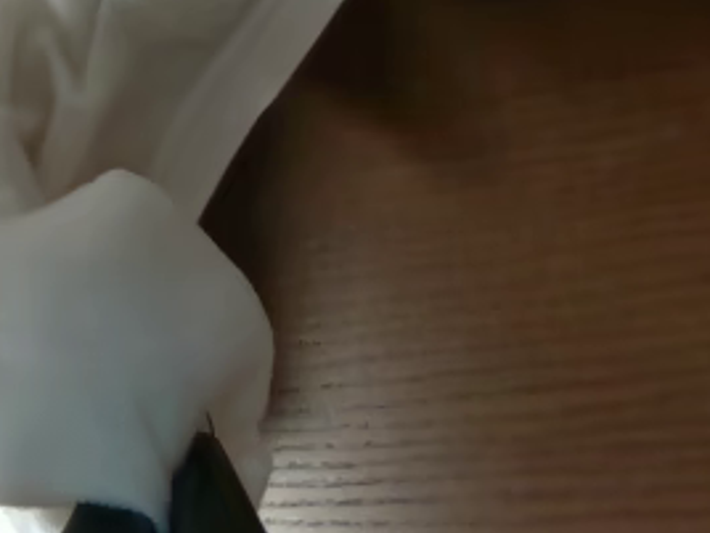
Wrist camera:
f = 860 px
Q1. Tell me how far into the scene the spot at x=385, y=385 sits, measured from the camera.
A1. The spot at x=385, y=385 sits about 224 millimetres away.

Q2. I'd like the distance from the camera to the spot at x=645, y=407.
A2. Approximately 224 millimetres.

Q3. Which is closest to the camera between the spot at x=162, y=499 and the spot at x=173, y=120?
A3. Looks like the spot at x=162, y=499.

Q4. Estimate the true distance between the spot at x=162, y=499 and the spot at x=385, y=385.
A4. The distance is about 144 millimetres.

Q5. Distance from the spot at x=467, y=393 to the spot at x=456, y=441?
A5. Estimated: 12 millimetres.

